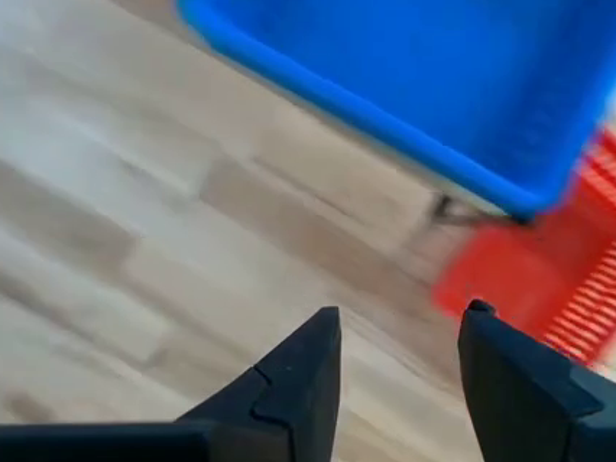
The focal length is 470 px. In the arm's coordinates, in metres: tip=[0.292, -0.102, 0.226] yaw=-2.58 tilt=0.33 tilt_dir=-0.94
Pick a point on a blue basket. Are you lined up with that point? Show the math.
Blue basket: pixel (467, 71)
Where the gripper would land: (380, 262)
Offset right in the image ≈ 0.030 m
Offset up in the image ≈ 0.086 m
Image right, in the arm's axes = (cos(yaw), sin(yaw)) = (cos(-2.58), sin(-2.58)) = (-0.846, -0.533)
Image up, in the arm's axes = (-sin(yaw), cos(yaw)) = (0.533, -0.846)
Move = offset right × image right + offset up × image up = 0.030 × (-0.846, -0.533) + 0.086 × (0.533, -0.846) = (0.020, -0.089) m
New position = tip + move = (0.292, -0.102) + (0.020, -0.089) = (0.312, -0.191) m
Length of the move = √(0.020² + (-0.089)²) = 0.091 m
Lined up (within 0.02 m)? 0.091 ≥ 0.02, so no
